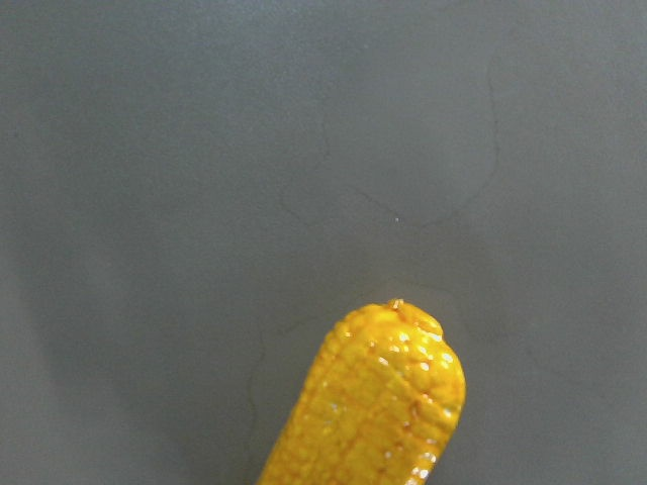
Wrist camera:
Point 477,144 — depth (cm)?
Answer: Approximately 16.8cm.
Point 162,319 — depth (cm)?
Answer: Approximately 16.4cm.
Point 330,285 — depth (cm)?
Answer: Approximately 16.6cm.
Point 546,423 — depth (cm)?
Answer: Approximately 17.0cm.
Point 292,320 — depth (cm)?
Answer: Approximately 16.6cm.
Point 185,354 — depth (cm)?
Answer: Approximately 16.4cm.
